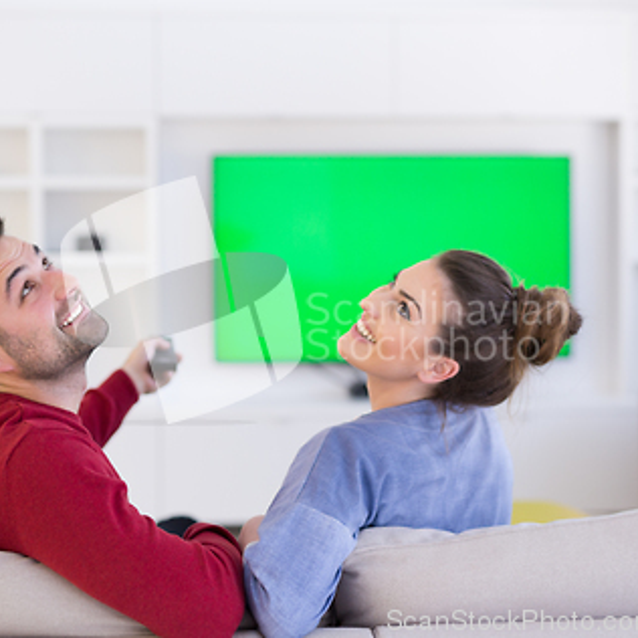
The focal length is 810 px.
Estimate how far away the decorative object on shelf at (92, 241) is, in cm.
334.0
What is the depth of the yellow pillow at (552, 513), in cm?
203.4
